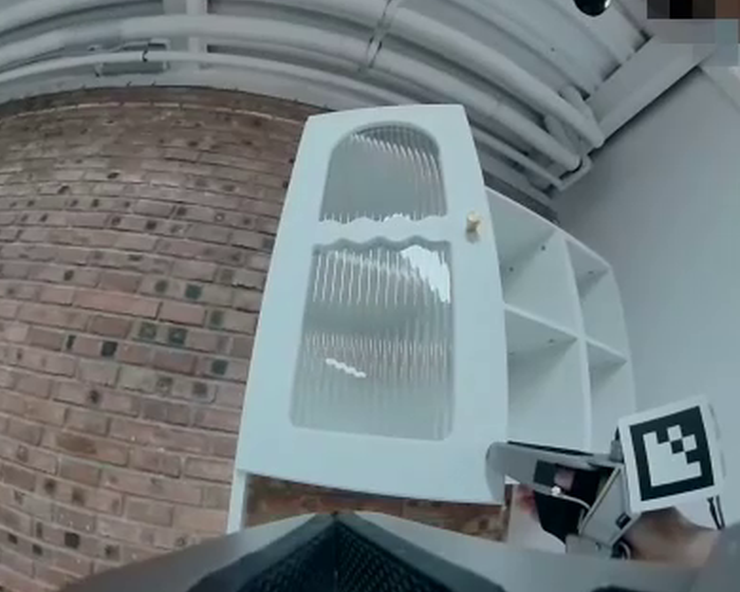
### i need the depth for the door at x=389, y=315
33.6 cm

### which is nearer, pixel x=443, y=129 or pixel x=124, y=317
Pixel x=443, y=129

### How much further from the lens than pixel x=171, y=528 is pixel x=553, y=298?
33.1 cm

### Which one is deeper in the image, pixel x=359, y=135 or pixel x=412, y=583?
Pixel x=359, y=135

